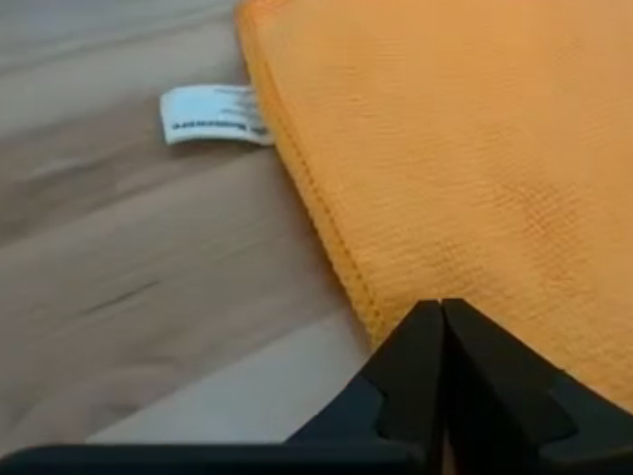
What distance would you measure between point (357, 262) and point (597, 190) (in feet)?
0.201

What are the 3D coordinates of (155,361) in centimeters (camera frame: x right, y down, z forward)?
(-2.8, 2.2, 11.0)

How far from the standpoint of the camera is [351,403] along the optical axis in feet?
0.220

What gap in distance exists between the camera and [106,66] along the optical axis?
151 millimetres

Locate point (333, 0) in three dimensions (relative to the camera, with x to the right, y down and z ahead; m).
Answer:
(0.005, -0.067, 0.166)

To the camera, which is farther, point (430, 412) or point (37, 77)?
point (37, 77)

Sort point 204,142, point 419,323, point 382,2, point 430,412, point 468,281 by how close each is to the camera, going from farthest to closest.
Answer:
1. point 382,2
2. point 204,142
3. point 468,281
4. point 419,323
5. point 430,412

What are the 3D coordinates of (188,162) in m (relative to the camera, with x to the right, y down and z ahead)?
(-0.028, -0.017, 0.136)

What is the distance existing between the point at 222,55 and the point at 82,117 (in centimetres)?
3.9

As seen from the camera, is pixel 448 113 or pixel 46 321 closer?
pixel 46 321

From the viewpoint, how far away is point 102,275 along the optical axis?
0.119 meters

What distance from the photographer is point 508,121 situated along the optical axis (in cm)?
14.3

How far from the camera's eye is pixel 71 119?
141 mm

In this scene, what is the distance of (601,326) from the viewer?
4.43 inches

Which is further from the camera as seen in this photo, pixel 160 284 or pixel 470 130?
pixel 470 130

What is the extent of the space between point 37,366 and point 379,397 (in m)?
0.068

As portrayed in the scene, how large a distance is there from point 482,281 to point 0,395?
89 millimetres

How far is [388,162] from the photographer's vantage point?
0.134m

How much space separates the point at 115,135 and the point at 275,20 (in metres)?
0.054

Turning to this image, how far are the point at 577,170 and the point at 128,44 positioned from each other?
4.64 inches

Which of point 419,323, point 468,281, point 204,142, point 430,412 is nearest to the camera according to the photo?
point 430,412

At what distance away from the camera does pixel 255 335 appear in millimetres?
114

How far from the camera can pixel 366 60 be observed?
153 millimetres
